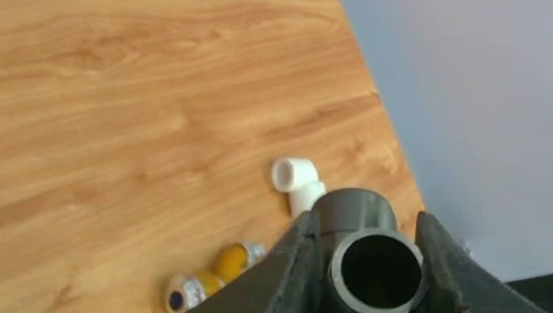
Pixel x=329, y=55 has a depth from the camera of 72.3 centimetres.
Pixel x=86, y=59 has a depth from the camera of 47.0 centimetres.
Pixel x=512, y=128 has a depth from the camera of 73.9 centimetres.
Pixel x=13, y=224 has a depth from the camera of 39.4 centimetres.
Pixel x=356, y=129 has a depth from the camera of 71.6 centimetres.
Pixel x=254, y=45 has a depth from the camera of 62.1 centimetres.
